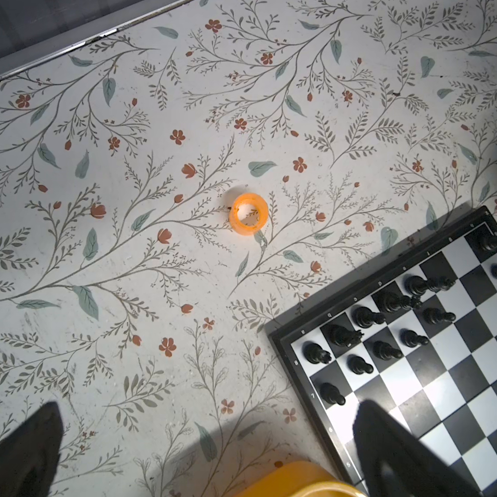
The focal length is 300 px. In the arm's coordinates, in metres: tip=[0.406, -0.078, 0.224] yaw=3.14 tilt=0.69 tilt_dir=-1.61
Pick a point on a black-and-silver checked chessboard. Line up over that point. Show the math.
Black-and-silver checked chessboard: at (489, 392)
Where the gripper would land: (197, 352)
Gap right in the picture ~ 0.289 m
Gap up in the picture ~ -0.039 m
Picture right, in the arm's axes = (cos(yaw), sin(yaw)) = (cos(3.14), sin(3.14)) = (-1.000, 0.002)
Picture up, in the arm's axes = (-sin(yaw), cos(yaw)) = (-0.002, -1.000)
Move = gap right * picture right + gap up * picture up = 0.289 * (-1.000, 0.002) + (-0.039) * (-0.002, -1.000) = (-0.289, 0.040) m
Target = tip + move = (0.406, -0.078) + (-0.289, 0.040) = (0.117, -0.038) m
Distance to move = sqrt((-0.289)**2 + 0.040**2) = 0.292 m
Already lined up (within 0.02 m)? 0.292 >= 0.02, so no
